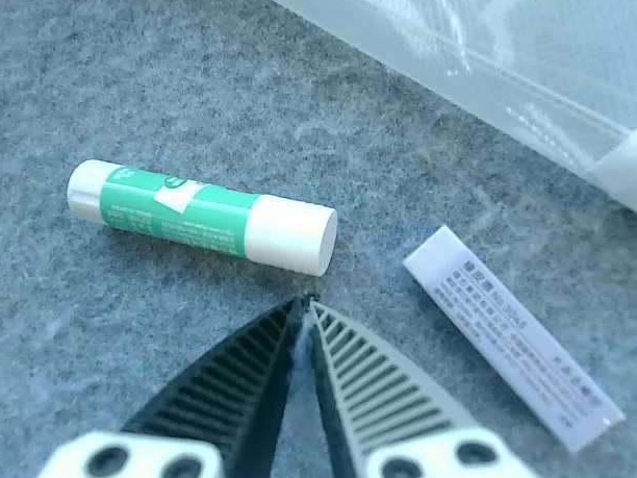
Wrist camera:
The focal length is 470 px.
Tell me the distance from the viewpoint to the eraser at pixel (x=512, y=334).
Roughly 124 mm.

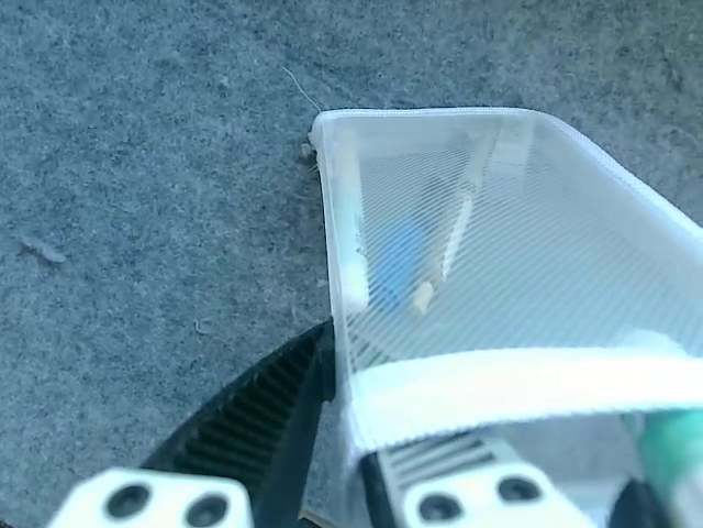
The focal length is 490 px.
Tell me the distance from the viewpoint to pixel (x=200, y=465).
Roughly 82 mm.

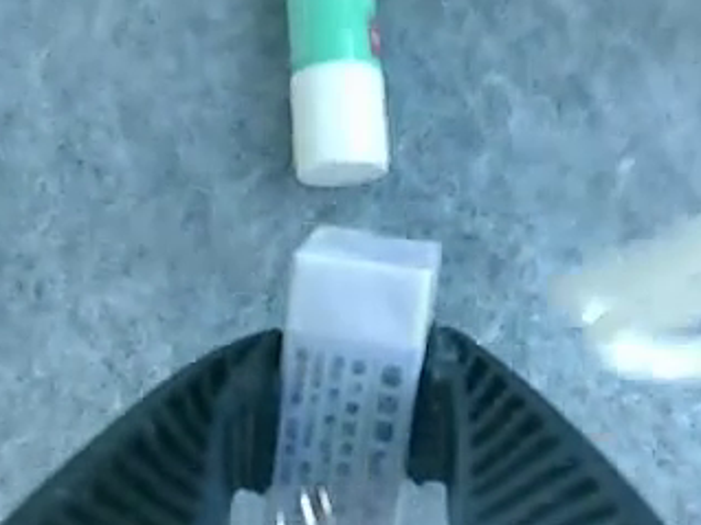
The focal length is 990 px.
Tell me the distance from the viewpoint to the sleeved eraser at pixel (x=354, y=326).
Roughly 115 mm.

